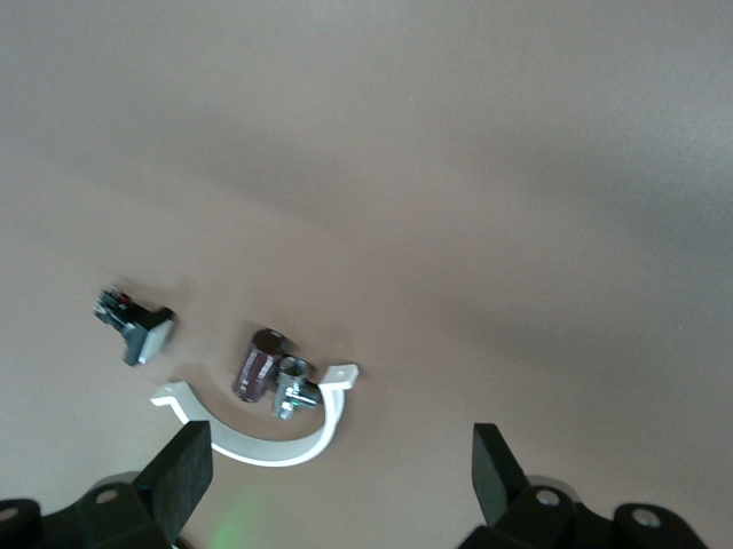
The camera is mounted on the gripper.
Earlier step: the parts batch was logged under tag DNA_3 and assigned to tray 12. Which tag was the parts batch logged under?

The parts batch was logged under tag DNA_3.

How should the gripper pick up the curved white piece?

Grip its curved band gently.

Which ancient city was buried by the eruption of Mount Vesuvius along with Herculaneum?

Pompeii was buried along with Herculaneum in AD 79.

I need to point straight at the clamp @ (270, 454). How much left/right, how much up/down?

Left 84 mm; down 125 mm

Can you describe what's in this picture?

A curved white bracket, a dark cylinder, a shiny metal fitting and a small black part lie on a plain pale surface, with black gripper fingers at the bottom edge.

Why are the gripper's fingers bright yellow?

The gripper's fingers are black, not bright yellow.

